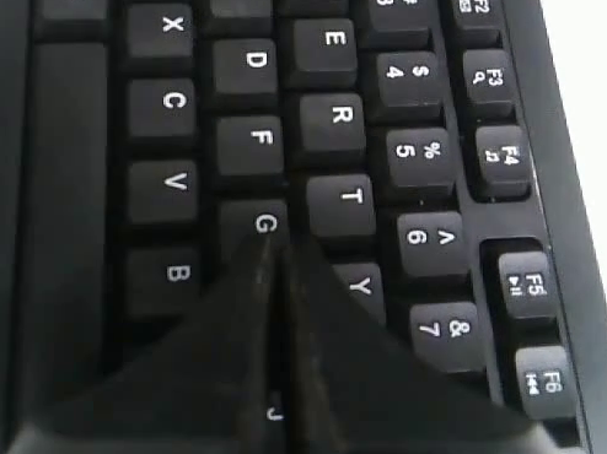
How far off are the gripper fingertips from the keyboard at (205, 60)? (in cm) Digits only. 5.8
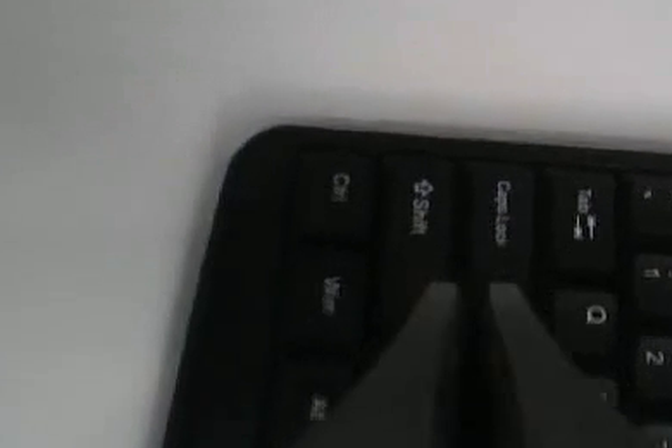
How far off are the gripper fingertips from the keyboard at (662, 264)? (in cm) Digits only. 8.7
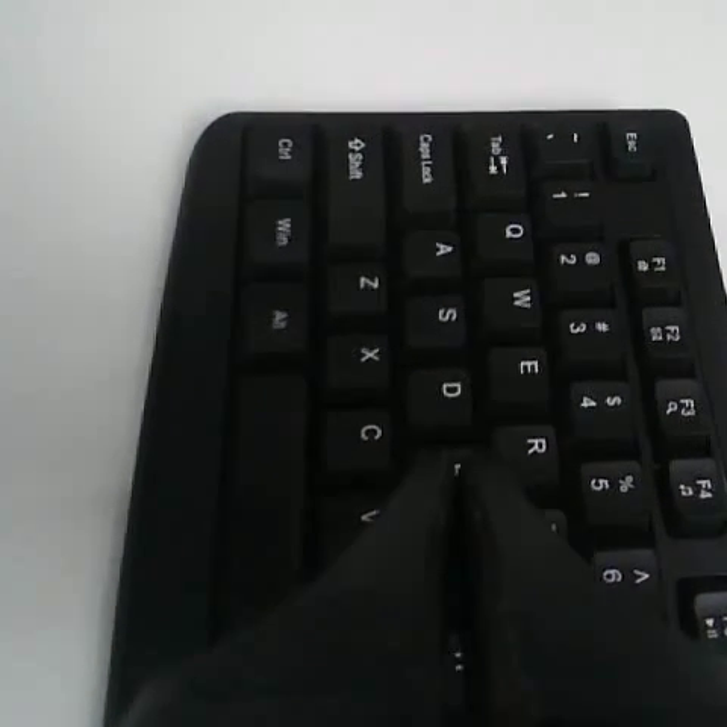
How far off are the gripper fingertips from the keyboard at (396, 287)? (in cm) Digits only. 8.1
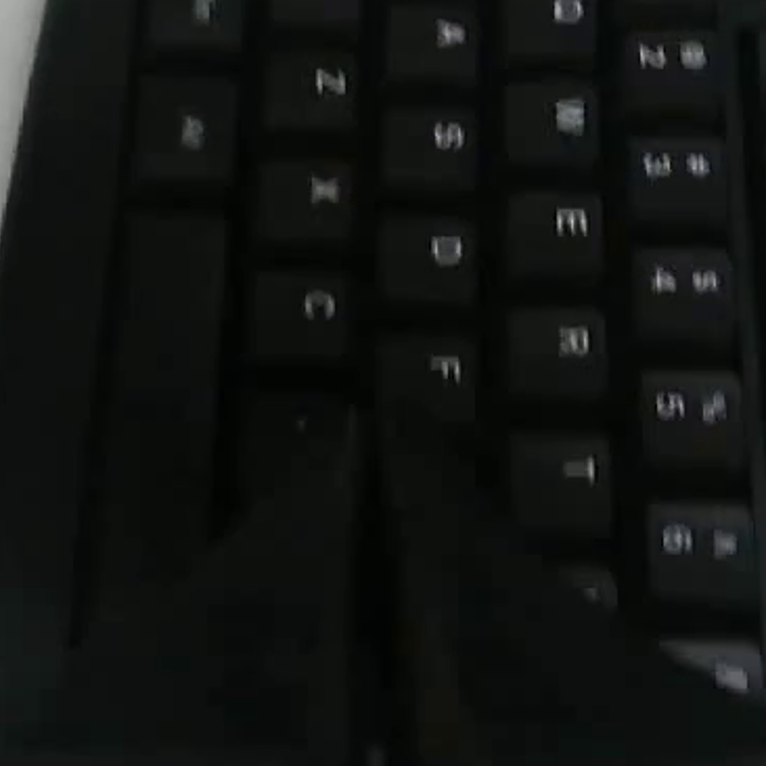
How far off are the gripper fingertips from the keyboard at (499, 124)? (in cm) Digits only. 7.1
